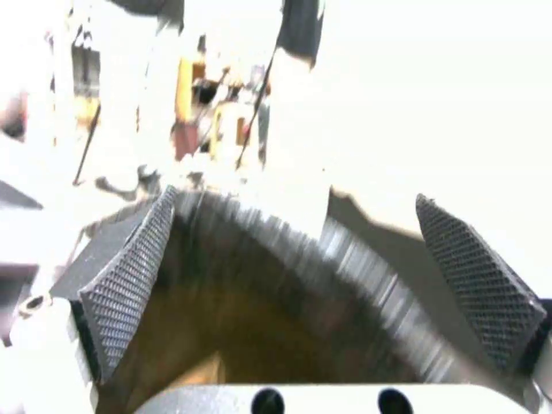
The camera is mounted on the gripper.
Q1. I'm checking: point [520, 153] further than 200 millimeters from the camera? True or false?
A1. True.

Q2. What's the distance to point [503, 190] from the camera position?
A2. 286 millimeters.

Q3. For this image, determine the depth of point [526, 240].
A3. 273 millimeters.

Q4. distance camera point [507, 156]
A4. 282 millimeters.

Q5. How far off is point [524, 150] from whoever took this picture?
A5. 272 millimeters.

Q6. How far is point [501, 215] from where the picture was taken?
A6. 289 millimeters.

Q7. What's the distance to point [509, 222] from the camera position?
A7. 283 millimeters.

